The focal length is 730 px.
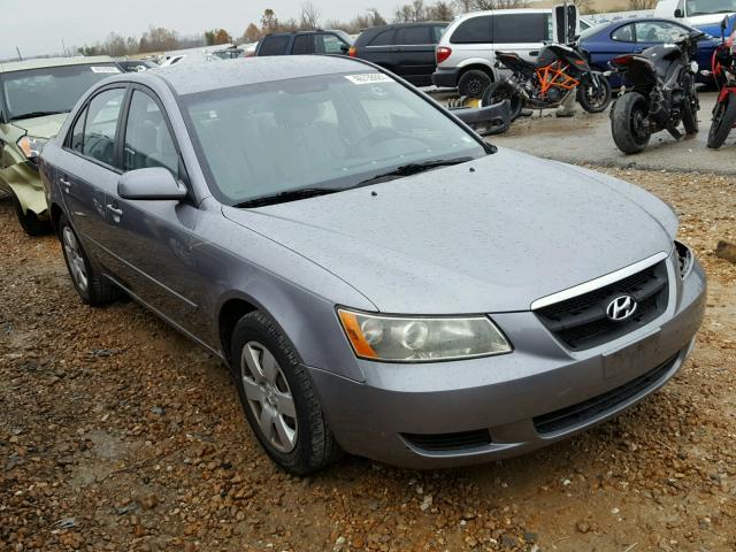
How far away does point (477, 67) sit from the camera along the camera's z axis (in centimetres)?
1492

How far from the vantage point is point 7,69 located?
8352mm

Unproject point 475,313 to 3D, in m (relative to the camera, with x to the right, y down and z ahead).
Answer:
(0.35, 0.12, 2.39)

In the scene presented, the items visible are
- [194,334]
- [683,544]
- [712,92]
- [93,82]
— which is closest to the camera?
[683,544]

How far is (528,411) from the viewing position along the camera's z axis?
241cm

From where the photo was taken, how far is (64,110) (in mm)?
8164

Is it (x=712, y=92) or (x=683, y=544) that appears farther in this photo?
(x=712, y=92)

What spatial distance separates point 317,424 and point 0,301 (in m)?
4.06

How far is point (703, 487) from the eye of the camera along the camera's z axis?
2.70 m

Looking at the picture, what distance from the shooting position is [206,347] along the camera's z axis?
3.49 meters

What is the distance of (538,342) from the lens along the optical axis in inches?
94.1

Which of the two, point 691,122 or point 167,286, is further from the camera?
point 691,122

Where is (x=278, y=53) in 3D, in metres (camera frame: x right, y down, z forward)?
(-2.11, -5.27, 17.31)

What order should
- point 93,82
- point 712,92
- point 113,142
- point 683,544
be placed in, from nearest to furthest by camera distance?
1. point 683,544
2. point 113,142
3. point 93,82
4. point 712,92

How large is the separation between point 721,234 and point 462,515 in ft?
12.4

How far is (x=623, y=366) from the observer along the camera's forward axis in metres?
2.54

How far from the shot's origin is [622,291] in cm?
260

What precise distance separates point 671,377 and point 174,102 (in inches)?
101

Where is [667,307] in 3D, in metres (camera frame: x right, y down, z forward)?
(1.12, 0.12, 2.72)

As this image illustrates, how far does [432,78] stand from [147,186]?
12.8 m

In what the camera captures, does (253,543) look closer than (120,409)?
Yes

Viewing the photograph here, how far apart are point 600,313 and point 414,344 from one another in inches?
25.9

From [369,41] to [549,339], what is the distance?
16.1 m
